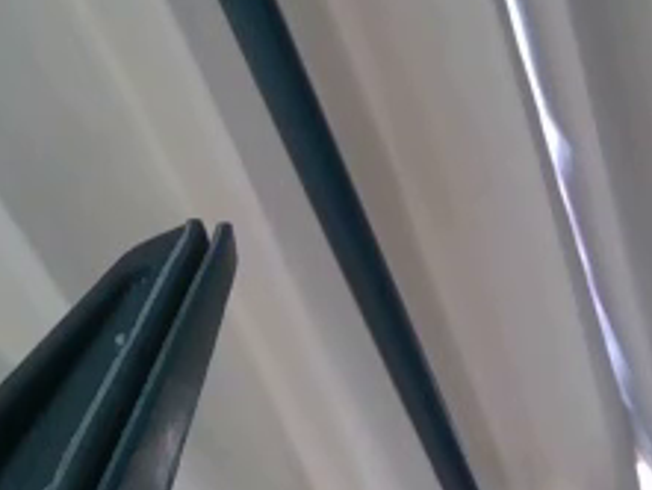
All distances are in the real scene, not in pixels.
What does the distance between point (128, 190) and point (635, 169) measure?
381mm

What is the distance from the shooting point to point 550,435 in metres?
0.895

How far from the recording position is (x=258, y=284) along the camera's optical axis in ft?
2.515

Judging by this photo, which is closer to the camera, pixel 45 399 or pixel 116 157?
pixel 45 399

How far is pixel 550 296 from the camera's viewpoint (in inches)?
31.15

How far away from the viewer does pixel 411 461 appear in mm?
879

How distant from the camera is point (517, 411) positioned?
89.2 cm

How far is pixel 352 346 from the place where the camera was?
0.803 meters

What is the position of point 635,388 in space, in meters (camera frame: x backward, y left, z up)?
(-0.842, -0.282, -0.130)

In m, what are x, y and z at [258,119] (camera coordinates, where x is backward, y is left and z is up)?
(-0.696, 0.043, 0.088)

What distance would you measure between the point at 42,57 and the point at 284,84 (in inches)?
12.98

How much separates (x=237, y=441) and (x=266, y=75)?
1.762 feet

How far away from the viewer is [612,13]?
670mm

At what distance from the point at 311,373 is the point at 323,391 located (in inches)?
0.83

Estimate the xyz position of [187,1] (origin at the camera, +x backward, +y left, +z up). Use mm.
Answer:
(-645, 84, 155)

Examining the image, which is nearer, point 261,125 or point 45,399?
point 45,399

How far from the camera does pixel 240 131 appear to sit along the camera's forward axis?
691 mm

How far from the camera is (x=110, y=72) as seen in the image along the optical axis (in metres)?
0.681

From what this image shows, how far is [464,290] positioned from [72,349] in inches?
28.24

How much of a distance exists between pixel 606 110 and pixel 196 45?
0.295 metres
